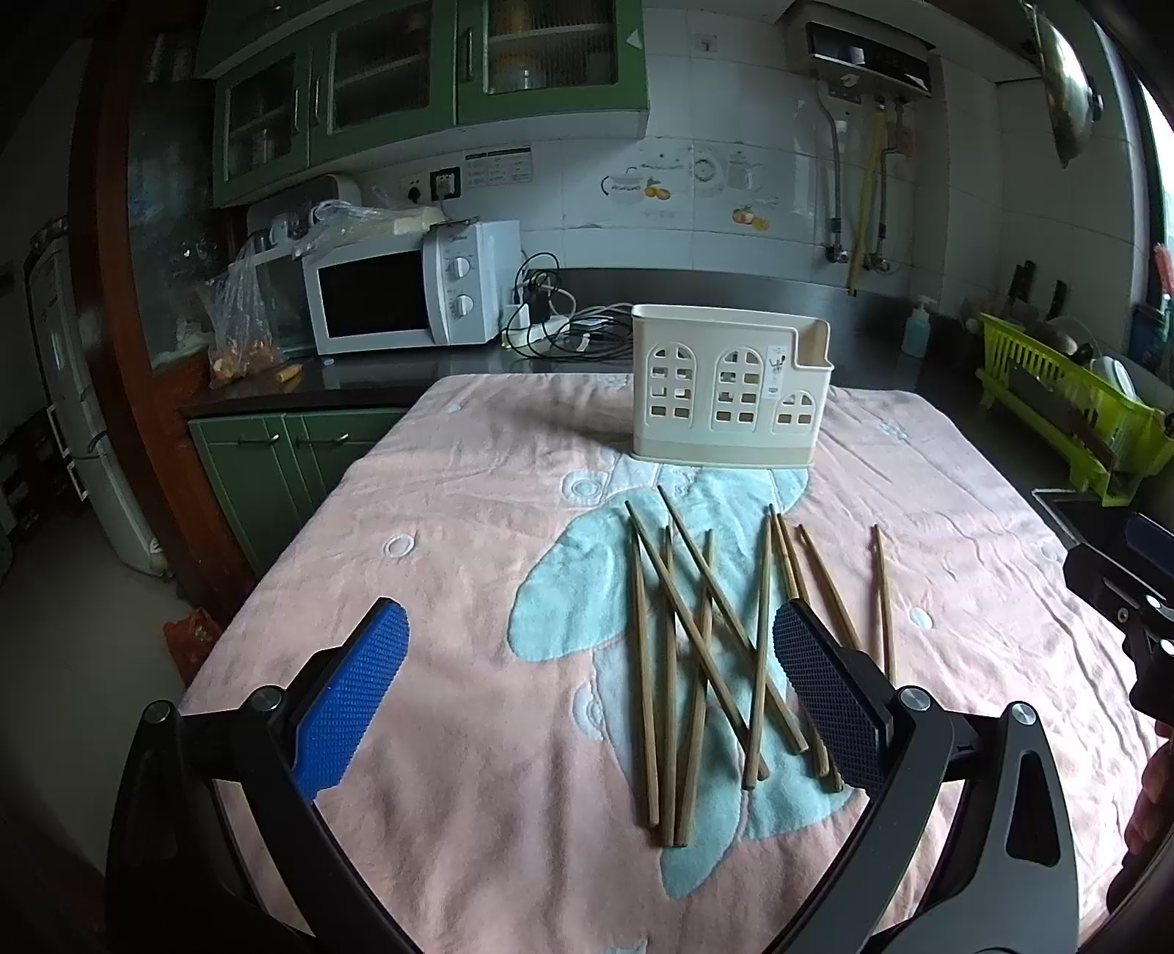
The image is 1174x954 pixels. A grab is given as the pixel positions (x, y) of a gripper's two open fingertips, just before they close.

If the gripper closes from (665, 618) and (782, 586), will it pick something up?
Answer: Yes

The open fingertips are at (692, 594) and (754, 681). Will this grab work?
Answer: No

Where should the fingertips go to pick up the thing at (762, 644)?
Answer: [[664, 627], [782, 600]]

